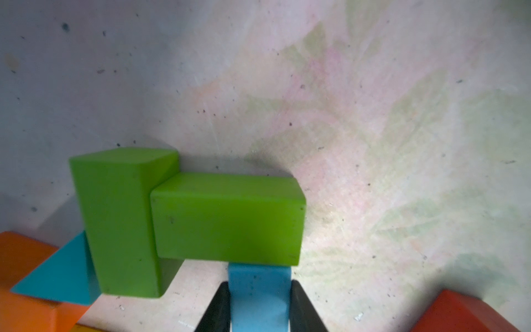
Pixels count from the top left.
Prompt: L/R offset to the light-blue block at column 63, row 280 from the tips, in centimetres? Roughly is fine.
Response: 9 cm to the left, roughly.

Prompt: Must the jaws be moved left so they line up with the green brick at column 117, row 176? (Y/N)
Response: Y

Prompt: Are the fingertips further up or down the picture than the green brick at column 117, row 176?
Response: The fingertips are further down in the picture.

